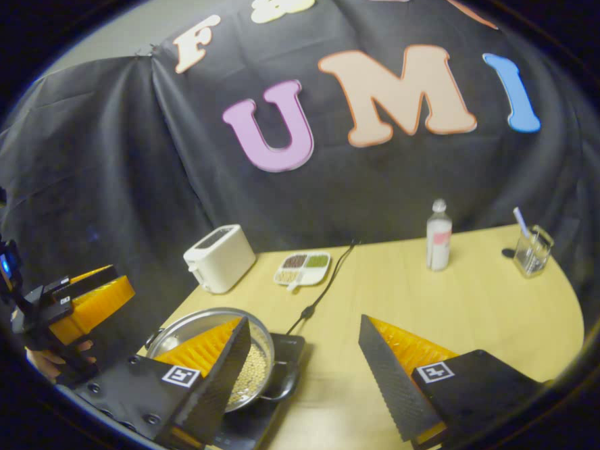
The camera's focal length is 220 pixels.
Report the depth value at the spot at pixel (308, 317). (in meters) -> 0.445
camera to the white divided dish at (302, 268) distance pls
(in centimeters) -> 61.0
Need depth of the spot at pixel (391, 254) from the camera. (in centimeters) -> 58.5
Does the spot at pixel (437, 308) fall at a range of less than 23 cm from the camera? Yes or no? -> no
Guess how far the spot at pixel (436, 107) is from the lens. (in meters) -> 0.412
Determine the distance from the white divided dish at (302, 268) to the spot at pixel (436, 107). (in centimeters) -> 64.6
